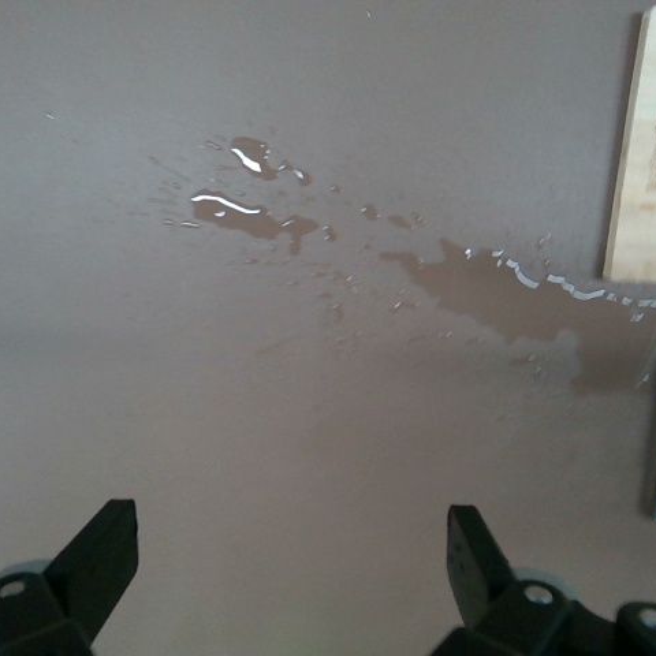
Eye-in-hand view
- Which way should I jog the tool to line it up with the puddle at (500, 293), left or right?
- Right.
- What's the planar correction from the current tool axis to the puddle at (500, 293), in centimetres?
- Right: 18 centimetres / up: 7 centimetres.
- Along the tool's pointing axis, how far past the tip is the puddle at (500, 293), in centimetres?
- 37 centimetres.
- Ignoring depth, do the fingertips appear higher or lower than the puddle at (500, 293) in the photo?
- Lower.
